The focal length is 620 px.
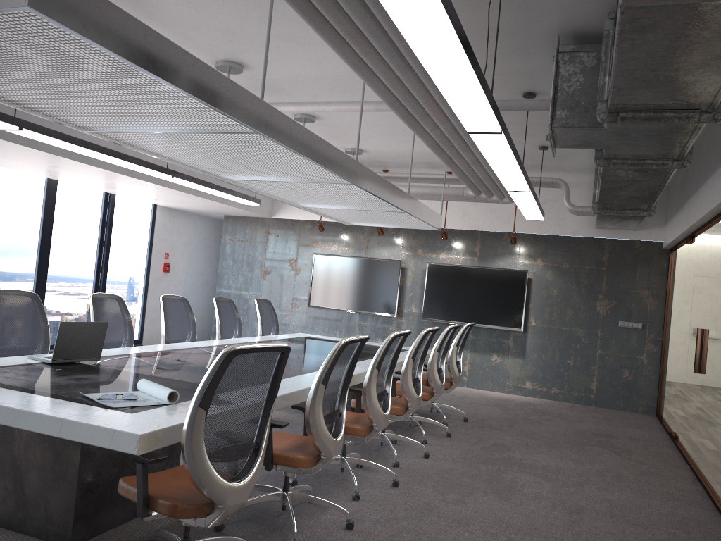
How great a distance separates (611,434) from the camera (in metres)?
7.34

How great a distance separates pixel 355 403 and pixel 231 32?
309 centimetres

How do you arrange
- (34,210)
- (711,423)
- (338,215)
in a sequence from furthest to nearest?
(34,210) → (338,215) → (711,423)

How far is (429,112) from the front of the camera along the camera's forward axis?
4.70m

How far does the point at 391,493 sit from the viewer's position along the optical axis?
445 centimetres

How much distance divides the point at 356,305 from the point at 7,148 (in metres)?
5.74

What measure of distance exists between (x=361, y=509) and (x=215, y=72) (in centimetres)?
282

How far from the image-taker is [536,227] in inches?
386

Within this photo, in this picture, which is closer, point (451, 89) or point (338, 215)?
point (451, 89)

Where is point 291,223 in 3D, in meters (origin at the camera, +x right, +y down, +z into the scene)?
(-1.25, -0.84, 11.26)

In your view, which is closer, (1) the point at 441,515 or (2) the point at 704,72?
(2) the point at 704,72

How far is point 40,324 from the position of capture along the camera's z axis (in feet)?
15.7

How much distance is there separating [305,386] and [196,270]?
29.2 ft

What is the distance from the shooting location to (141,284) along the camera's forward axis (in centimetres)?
1107

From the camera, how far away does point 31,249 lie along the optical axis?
29.2 ft

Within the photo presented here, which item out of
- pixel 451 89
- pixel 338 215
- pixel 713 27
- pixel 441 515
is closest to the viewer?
pixel 713 27

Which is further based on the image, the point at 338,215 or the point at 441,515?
the point at 338,215

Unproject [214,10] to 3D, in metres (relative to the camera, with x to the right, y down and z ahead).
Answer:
(-1.07, -1.90, 4.58)

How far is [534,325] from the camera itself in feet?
31.9

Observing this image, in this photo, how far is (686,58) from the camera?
298cm

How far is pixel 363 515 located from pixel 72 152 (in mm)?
5281

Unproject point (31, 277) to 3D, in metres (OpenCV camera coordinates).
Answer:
(-4.72, 0.10, 8.95)

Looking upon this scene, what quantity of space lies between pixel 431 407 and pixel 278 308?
15.4 feet
